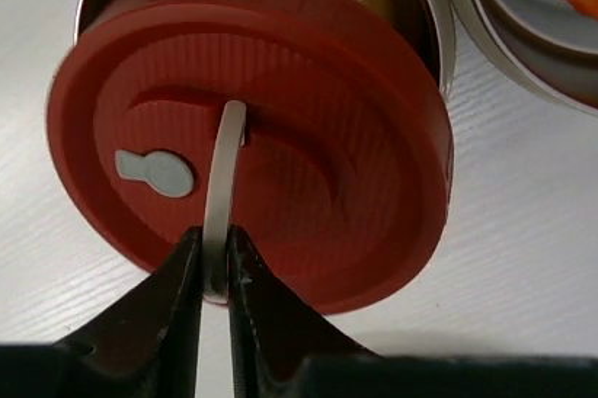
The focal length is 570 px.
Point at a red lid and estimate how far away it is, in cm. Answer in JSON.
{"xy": [341, 185], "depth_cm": 14.3}
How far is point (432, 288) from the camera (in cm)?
23.9
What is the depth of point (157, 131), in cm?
14.7
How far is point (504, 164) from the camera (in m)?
0.208
